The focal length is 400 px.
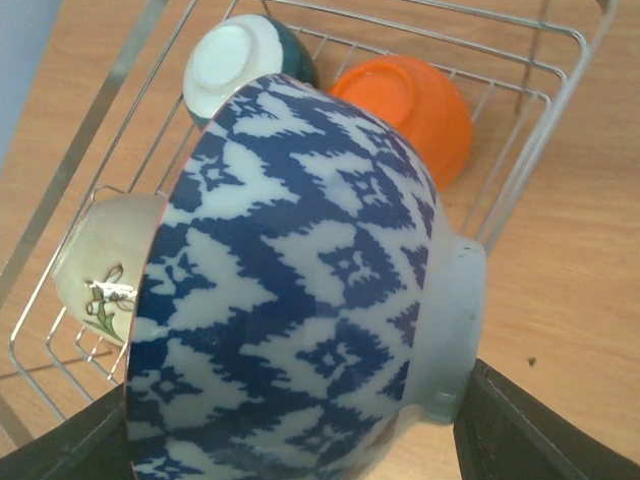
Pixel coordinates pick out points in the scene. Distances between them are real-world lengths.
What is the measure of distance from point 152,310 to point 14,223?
0.571m

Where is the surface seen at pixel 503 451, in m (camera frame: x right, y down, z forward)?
(0.032, 0.037, 0.070)

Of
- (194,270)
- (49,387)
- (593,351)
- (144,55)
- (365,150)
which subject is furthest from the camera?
(144,55)

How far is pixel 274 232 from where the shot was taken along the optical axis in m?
0.064

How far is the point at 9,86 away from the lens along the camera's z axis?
1.852ft

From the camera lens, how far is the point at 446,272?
0.281 feet

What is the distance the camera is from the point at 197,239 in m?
0.062

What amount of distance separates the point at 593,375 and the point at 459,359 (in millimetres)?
226

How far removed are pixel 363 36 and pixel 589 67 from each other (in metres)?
0.181

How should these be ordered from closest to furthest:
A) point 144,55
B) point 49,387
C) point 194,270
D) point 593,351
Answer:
1. point 194,270
2. point 593,351
3. point 49,387
4. point 144,55

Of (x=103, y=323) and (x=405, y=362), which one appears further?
(x=103, y=323)

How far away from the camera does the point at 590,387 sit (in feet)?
0.817

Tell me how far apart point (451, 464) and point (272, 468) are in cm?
24.8

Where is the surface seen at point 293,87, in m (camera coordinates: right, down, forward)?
(-0.006, -0.034, 0.089)

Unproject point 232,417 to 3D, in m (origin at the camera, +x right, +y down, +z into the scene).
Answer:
(-0.014, 0.029, 0.064)

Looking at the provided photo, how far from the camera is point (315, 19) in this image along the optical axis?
38.3 cm

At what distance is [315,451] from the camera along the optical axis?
7.0 centimetres

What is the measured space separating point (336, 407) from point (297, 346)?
0.56 inches

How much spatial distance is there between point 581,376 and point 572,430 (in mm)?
236

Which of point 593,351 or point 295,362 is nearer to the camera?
point 295,362

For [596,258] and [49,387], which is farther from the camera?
[49,387]

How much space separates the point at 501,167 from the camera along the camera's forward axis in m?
0.294

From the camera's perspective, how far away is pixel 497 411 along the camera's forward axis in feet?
0.230
